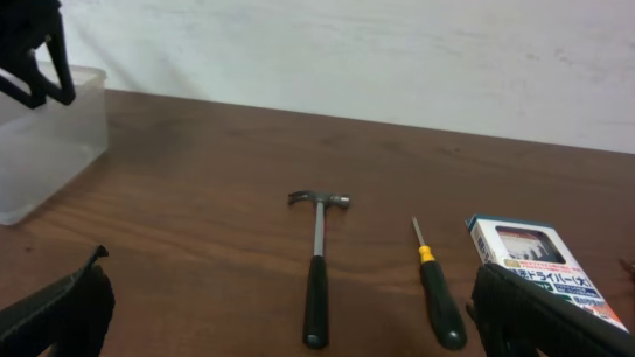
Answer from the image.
How do I get my jaws over to the screwdriver? Need all three directions. Measure in inches. 4.6 right, 6.1 down, 5.3 forward
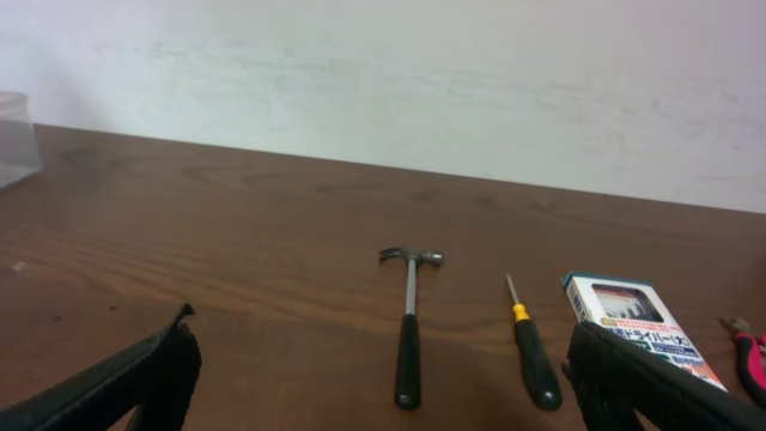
How do I get my jaws over to the screwdriver? Need all three directions. Measure in inches. 4.6 right, 6.1 down, 5.2 forward
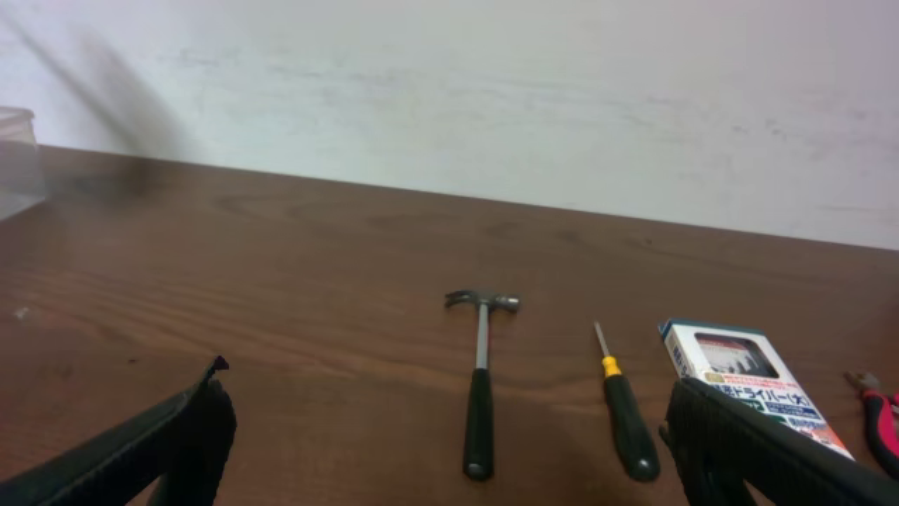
How do I get my jaws over to the screwdriver? Need all three directions. Measure in inches. 4.6 right, 6.1 down, 5.3 forward
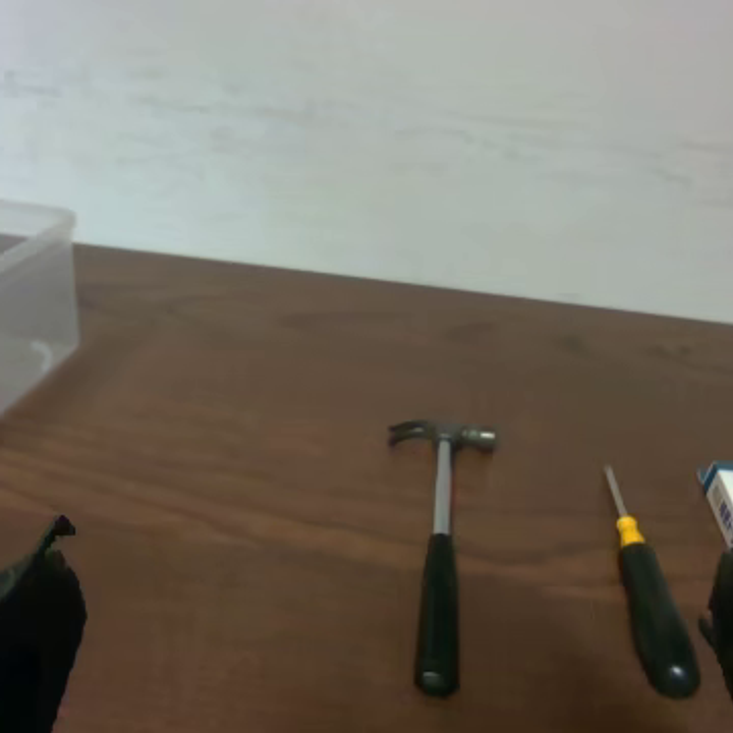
How do I get my jaws over to the hammer? Need all three directions. Measure in inches. 0.8 right, 5.9 down, 5.8 forward
